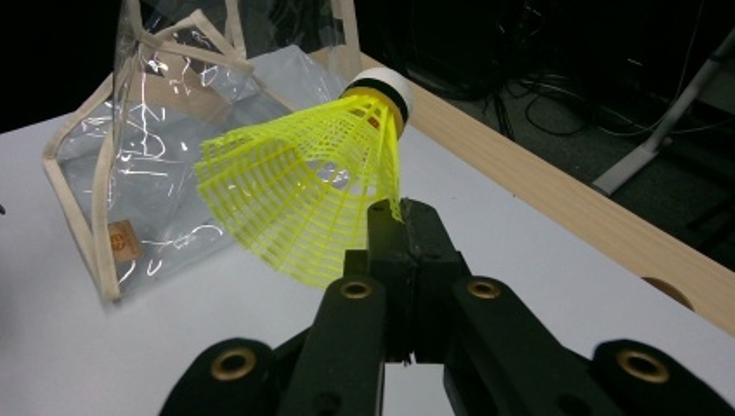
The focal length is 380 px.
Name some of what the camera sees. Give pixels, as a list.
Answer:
- clear plastic bag (165,163)
- yellow plastic shuttlecock (312,198)

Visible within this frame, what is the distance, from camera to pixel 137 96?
0.298 metres

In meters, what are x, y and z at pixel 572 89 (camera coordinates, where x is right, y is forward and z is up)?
(0.930, 1.692, 0.534)

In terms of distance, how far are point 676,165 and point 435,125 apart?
1.399 m

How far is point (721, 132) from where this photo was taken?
138.6cm

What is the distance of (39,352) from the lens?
0.254 meters

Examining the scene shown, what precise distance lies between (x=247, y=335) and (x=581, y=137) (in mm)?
1580

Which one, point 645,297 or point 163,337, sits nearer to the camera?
point 163,337

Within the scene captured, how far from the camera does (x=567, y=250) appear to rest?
32.0cm

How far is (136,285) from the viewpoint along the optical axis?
29.0cm

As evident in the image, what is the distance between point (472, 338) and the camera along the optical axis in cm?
6.3

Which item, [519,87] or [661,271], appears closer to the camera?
[661,271]

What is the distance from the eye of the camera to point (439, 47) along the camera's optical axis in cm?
162.6

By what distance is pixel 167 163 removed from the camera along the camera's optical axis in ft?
1.200

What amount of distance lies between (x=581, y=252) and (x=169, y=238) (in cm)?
34.8

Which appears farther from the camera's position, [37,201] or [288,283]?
[37,201]

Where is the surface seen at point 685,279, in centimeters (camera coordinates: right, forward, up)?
(27.9, 32.8, -6.4)

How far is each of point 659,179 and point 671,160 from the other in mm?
144
